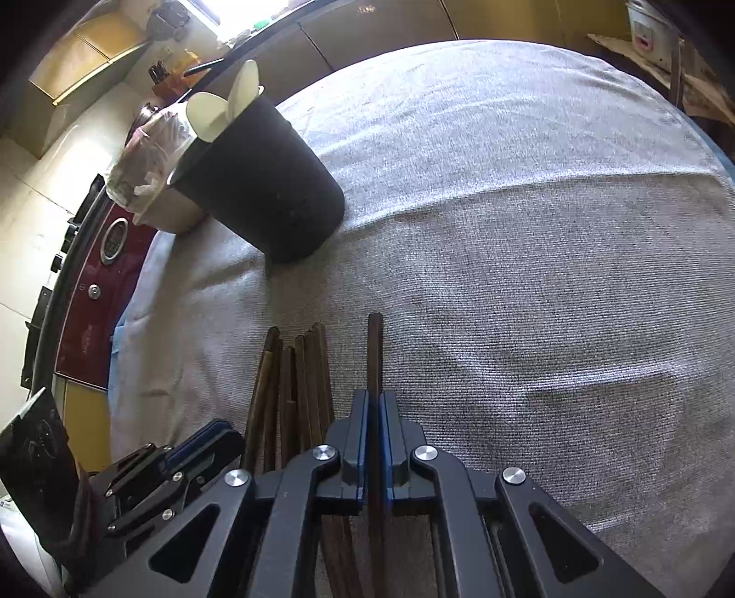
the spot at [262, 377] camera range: 6.1 in.
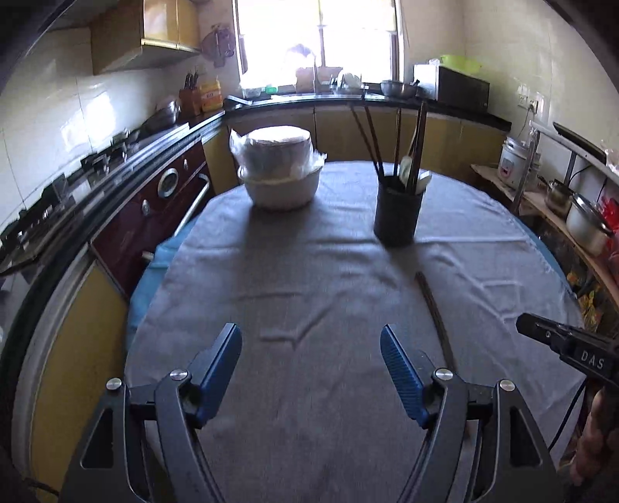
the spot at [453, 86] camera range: 36.6 in.
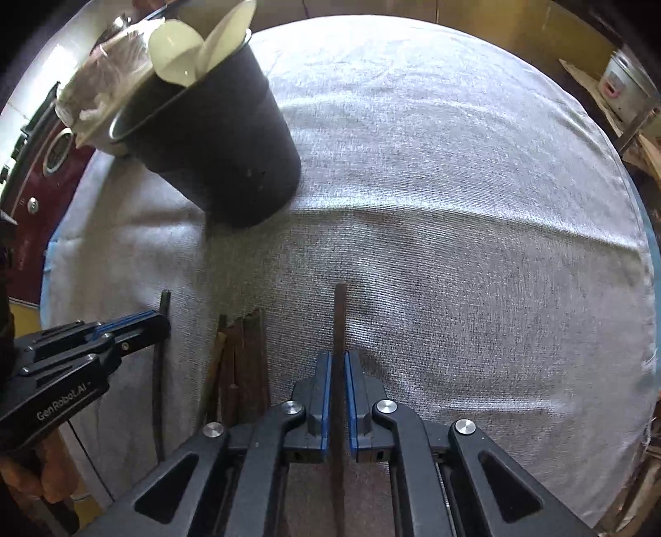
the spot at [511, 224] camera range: 5.0 in.
